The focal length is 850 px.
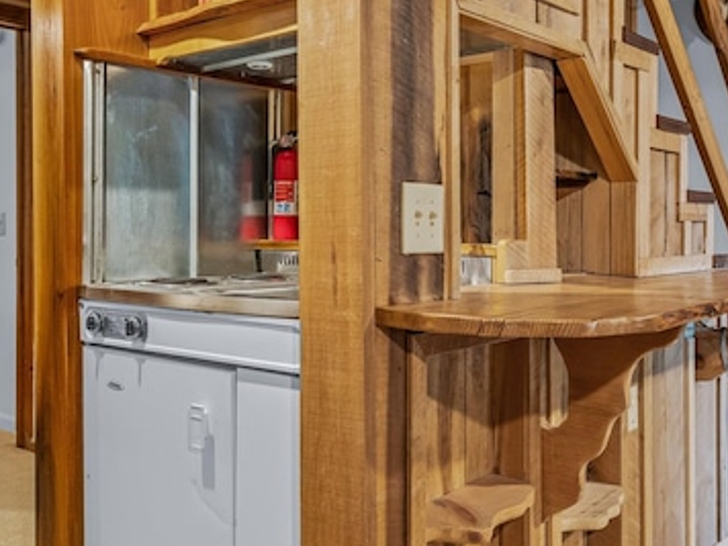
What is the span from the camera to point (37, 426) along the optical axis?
6.84ft

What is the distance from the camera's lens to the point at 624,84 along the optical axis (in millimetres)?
2094

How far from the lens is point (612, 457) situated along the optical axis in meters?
2.13

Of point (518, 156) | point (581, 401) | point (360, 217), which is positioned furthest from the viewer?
point (518, 156)

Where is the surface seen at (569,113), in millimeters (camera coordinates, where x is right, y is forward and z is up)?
(527, 2194, 410)

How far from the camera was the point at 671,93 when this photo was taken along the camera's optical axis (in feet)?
12.8

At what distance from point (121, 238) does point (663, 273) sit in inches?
55.2

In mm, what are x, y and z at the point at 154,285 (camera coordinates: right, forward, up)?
(-520, 2102, -30)

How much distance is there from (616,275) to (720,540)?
1090 millimetres

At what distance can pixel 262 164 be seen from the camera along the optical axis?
8.30ft

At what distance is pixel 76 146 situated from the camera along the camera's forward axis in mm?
2030

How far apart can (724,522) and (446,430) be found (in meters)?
1.65

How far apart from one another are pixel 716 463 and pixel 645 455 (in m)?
0.59

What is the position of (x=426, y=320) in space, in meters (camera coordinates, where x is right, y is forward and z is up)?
(0.09, 1.26, -0.07)

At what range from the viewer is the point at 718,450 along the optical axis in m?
2.70

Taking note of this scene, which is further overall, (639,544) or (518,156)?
(639,544)

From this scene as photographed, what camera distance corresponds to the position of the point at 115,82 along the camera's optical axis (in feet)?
6.92

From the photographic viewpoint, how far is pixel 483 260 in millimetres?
1871

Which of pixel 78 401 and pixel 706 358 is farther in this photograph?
pixel 706 358

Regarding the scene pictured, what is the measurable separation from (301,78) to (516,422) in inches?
30.1

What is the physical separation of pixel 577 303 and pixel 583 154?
0.83m

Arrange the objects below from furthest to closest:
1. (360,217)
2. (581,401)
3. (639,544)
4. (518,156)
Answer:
(639,544) > (518,156) > (581,401) > (360,217)

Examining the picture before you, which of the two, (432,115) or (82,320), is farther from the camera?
(82,320)
